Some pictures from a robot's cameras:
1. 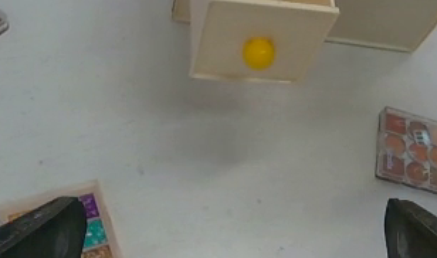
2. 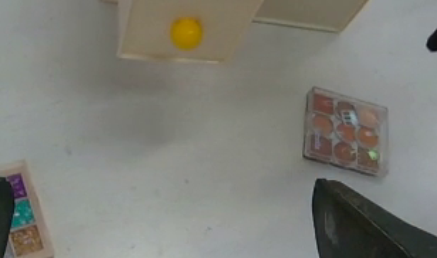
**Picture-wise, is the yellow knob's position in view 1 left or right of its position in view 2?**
Right.

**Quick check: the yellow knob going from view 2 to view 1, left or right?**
Right.

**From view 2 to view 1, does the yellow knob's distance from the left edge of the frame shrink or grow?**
Grow.

